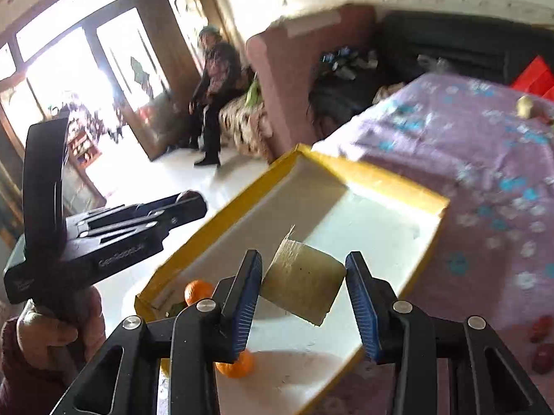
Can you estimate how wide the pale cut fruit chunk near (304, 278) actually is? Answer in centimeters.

I'd say 3 centimeters.

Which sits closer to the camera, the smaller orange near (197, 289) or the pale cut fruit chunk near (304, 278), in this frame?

I'd say the pale cut fruit chunk.

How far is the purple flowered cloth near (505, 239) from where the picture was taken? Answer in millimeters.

I'd say 218 millimeters.

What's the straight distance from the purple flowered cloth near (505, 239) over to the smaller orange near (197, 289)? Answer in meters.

Close to 0.34 meters.

